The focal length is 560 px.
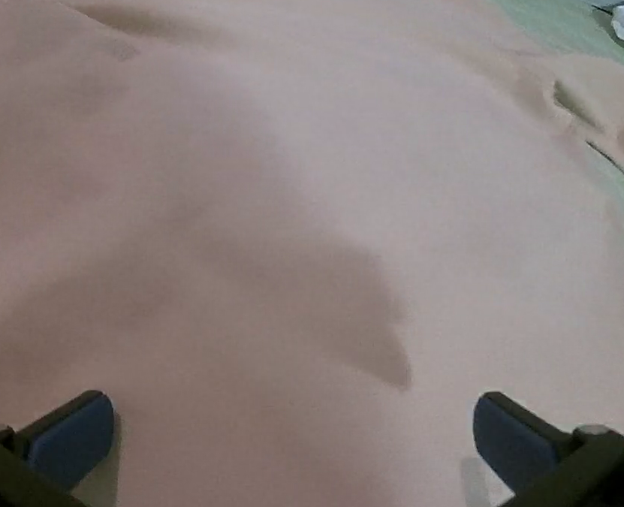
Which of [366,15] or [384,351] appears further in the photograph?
[366,15]

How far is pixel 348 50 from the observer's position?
294 millimetres

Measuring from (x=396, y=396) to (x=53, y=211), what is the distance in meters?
0.128

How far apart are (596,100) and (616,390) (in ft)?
0.723

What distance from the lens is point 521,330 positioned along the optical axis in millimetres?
209

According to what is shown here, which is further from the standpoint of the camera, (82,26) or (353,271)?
(82,26)

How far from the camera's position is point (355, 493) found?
14.7cm

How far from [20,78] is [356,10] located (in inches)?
8.28

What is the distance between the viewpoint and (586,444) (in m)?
0.081

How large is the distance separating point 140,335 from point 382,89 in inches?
7.34

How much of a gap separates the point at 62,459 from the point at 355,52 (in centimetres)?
25.9

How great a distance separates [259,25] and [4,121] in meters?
0.147

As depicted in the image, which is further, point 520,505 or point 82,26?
point 82,26

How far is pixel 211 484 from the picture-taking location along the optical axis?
0.135m

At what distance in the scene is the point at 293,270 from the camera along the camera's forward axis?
190mm

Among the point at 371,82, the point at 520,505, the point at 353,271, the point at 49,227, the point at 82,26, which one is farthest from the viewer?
the point at 371,82

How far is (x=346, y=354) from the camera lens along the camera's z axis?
0.176m

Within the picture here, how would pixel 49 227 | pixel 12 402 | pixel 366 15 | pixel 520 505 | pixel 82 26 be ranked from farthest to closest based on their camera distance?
pixel 366 15, pixel 82 26, pixel 49 227, pixel 12 402, pixel 520 505

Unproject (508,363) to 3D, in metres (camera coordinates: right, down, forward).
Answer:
(0.073, 0.040, 0.196)

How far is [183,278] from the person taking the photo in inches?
6.82

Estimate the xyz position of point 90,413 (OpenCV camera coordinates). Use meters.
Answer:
(-0.048, 0.035, 0.112)

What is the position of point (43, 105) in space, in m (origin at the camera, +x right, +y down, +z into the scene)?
(-0.108, -0.060, 0.202)

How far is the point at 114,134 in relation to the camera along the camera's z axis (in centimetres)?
20.4
